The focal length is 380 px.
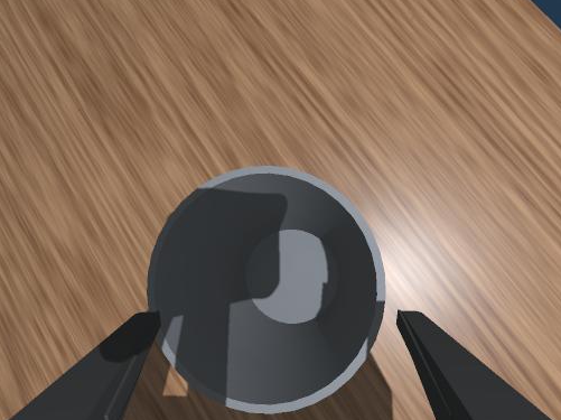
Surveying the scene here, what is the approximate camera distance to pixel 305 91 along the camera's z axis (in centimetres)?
25.0

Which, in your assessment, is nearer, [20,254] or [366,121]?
[366,121]

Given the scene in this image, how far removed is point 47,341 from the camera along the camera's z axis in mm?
253

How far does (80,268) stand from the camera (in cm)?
25.7

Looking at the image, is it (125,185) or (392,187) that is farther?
(125,185)

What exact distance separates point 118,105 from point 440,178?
0.738ft

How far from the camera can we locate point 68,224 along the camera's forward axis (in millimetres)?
263

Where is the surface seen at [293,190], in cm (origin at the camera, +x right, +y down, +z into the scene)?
(0.6, -0.8, 16.0)

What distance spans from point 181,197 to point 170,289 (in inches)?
4.24

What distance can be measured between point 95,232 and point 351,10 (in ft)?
0.755

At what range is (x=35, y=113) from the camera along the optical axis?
279 mm

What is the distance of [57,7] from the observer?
0.290 meters

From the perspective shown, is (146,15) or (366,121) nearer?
(366,121)

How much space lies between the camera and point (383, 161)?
236 mm

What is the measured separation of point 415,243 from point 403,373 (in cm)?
7.5

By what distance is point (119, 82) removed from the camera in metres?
0.272

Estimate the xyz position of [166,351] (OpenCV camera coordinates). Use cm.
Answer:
(-4.3, 5.3, 14.1)
